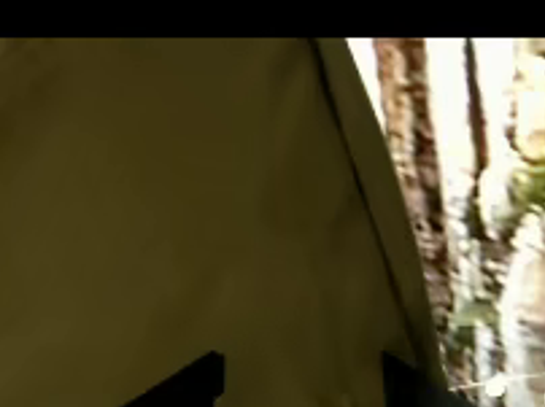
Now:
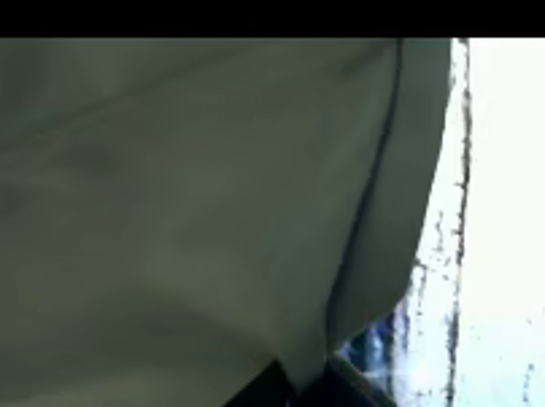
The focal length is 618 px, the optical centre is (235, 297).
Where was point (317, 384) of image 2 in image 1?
on the gripper
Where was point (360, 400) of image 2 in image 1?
on the gripper
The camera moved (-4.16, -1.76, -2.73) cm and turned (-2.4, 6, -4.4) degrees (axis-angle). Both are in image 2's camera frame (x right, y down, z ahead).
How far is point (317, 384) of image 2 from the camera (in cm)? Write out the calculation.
Same point in image 1: it moves with the camera, so can't triangulate
Depth by eye ≈ 14.5 cm
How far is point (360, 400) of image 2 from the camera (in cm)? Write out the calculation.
Same point in image 1: it moves with the camera, so can't triangulate
Depth by eye ≈ 13.5 cm
